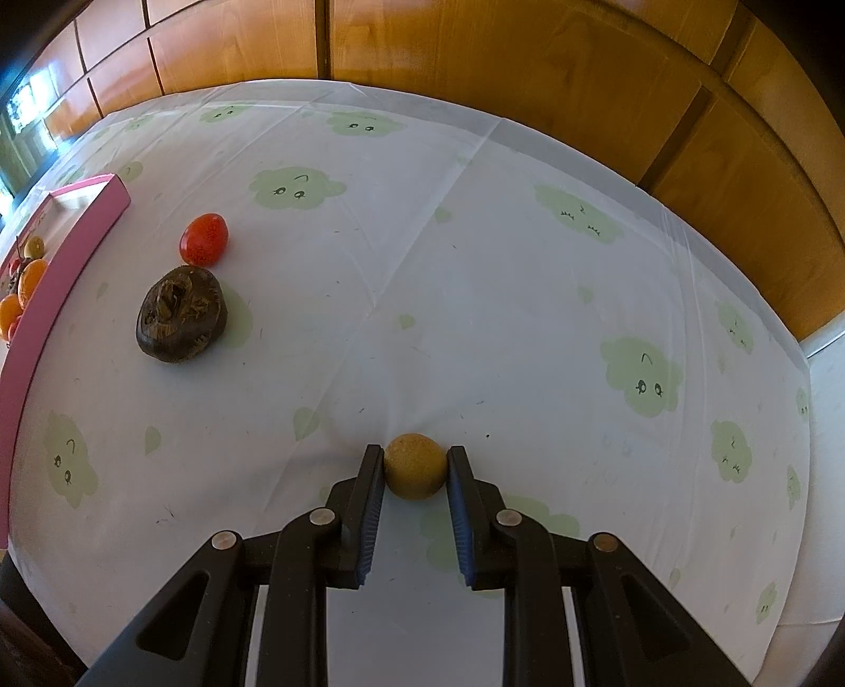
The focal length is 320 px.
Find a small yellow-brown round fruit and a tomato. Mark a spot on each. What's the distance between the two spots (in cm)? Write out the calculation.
Small yellow-brown round fruit: at (415, 461), depth ≈ 10.8 cm
Tomato: at (204, 242), depth ≈ 13.1 cm
Gap across the image ≈ 14.5 cm
Depth gap = 13.1 − 10.8 = 2.3 cm
Distance = √(gap across the image² + depth gap²) = √(14.5² + 2.3²) = 14.7 cm
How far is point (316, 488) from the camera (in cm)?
11.3
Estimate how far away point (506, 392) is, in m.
0.136
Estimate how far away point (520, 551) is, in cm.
6.5
